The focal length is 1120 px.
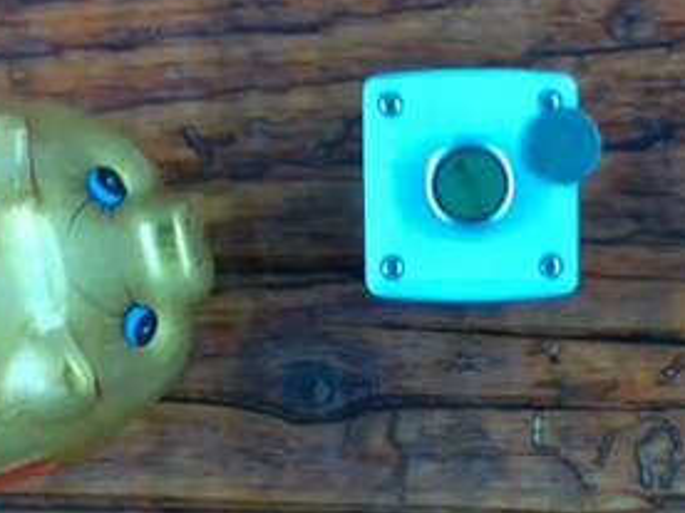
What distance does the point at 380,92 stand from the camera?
369mm

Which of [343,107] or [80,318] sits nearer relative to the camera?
[80,318]

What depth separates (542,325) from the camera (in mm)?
436

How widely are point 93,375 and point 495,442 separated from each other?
167 millimetres

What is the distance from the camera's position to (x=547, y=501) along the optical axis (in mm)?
436

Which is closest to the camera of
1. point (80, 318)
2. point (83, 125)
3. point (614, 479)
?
point (80, 318)

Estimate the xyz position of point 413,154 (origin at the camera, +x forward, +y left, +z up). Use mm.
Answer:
(366, -23, 33)

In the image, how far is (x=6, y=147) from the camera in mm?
345

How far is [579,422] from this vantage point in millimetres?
434

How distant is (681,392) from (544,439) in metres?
0.057

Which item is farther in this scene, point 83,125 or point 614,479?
point 614,479

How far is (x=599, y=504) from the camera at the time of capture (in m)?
0.434

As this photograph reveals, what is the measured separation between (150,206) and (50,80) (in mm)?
108

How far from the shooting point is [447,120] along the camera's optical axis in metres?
0.365

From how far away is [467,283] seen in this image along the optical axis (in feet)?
1.198

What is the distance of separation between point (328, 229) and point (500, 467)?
0.116m

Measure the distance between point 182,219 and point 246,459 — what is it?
0.118 m

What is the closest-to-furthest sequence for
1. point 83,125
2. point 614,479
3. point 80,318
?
1. point 80,318
2. point 83,125
3. point 614,479

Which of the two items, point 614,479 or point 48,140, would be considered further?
point 614,479

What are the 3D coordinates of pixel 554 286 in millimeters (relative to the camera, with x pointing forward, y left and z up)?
(363, -69, -10)

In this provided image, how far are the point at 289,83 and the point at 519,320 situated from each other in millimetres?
130

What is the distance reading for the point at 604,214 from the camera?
43.3 cm

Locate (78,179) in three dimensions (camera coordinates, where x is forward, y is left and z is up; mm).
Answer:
(368, 83, 24)
